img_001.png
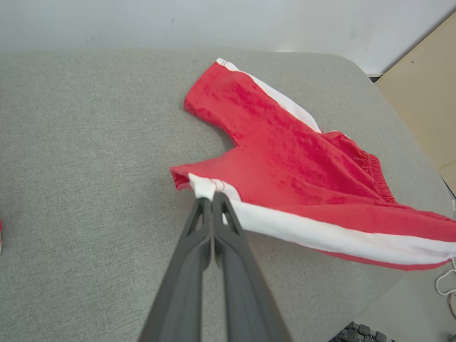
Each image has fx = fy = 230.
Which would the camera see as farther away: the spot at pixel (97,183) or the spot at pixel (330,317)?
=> The spot at pixel (330,317).
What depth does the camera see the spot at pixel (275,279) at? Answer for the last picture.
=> About 26.5 cm.
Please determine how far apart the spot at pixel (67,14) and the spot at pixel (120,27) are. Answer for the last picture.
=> About 11.4 cm.
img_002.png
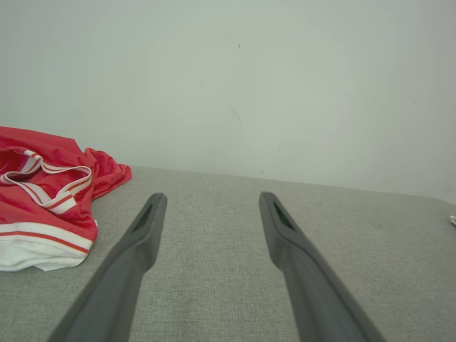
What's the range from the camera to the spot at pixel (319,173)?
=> About 80.4 cm.
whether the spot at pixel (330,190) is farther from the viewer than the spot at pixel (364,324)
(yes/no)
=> Yes.
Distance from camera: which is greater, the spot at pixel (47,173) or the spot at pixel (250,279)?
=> The spot at pixel (47,173).
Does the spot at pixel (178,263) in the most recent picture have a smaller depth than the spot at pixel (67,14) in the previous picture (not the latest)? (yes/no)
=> Yes.
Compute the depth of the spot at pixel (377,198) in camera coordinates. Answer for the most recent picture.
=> About 50.1 cm.
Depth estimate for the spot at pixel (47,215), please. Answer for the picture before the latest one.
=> About 19.9 cm.
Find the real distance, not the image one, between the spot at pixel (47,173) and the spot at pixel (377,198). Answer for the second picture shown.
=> About 58.0 cm.
